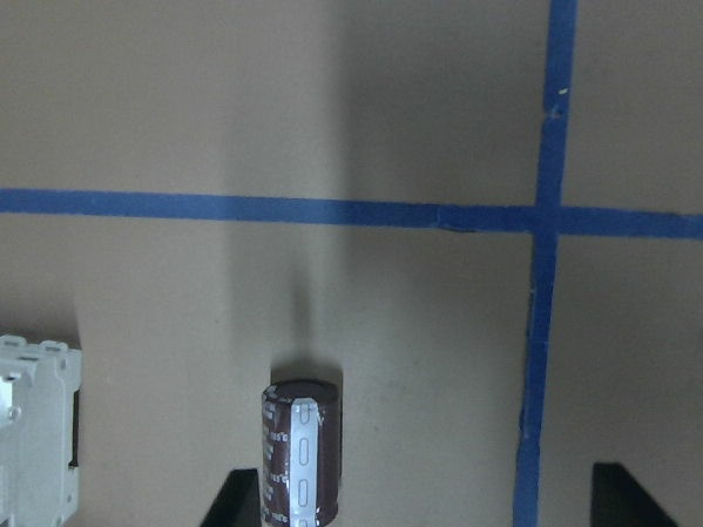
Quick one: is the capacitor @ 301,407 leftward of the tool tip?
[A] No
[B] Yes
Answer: [B]
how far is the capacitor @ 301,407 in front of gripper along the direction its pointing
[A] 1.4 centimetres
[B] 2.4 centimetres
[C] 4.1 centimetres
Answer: [C]
